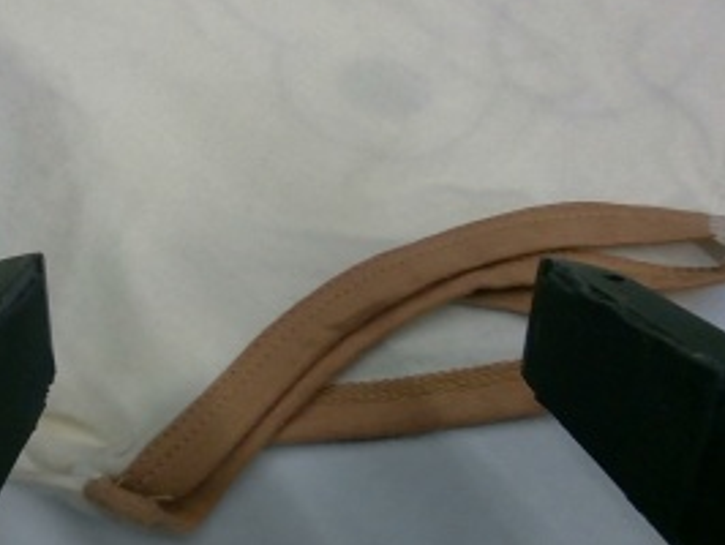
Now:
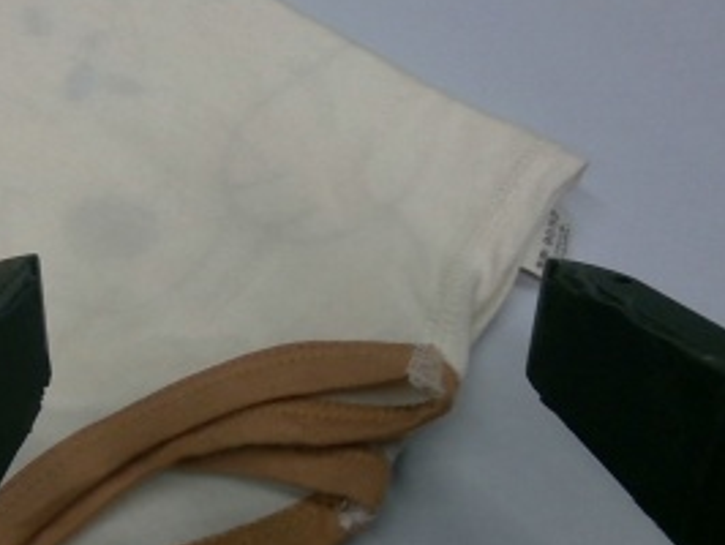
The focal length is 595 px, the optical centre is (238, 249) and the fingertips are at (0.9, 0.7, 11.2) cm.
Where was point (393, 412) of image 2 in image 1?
[675, 272]
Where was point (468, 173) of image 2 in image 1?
out of view
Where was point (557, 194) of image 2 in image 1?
out of view
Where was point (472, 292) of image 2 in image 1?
out of view
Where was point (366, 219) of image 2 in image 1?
[642, 100]
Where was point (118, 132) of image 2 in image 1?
[384, 0]
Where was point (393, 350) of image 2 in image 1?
[685, 216]
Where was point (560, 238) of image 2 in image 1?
out of view
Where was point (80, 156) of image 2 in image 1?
[349, 19]
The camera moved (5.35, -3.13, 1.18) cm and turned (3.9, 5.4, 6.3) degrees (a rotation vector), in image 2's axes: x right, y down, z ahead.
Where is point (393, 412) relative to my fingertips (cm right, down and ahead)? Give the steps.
Match in image 1: (675, 272)
Lens distortion: small
With the camera's turn undone = (675, 272) rotated by (-3.9, -5.4, -6.3) degrees = (597, 268)
Parallax in x = 597 - 393 = 204 px
Pixels from centre = 597 - 238 = 359 px
Depth = (focal length × move right - pixels from centre × move ahead) / parallax = (595 × 5.35 - 359 × 1.18) / 204 = (3183.25 - 423.62) / 204 = 2759.63 / 204 = 13.5 cm
Right of the camera = (x - centre x) × depth / focal length = (393 - 238) × 13.5 / 595 = 3.5 cm
Down from the camera = (y - centre y) × depth / focal length = (412 - 249) × 13.5 / 595 = 3.7 cm
From the fingertips = (right, down, depth) - fingertips = (3.5, 3.7, 13.5) - (0.9, 0.7, 11.2) = (2.6, 3.0, 2.3) cm
Between the fingers? no
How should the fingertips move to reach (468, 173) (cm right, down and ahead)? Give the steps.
Match in image 1: out of view, so can't triangulate
Depth by eye ≈ 16.0 cm
Right of the camera = (x - centre x) × depth / focal length = (468 - 238) × 16.0 / 595 = 6.2 cm
Down from the camera = (y - centre y) × depth / focal length = (173 - 249) × 16.0 / 595 = -2.0 cm
From the fingertips = (right, down, depth) - fingertips = (6.2, -2.0, 16.0) - (0.9, 0.7, 11.2) = (5.3, -2.7, 4.8) cm
Between the fingers? no
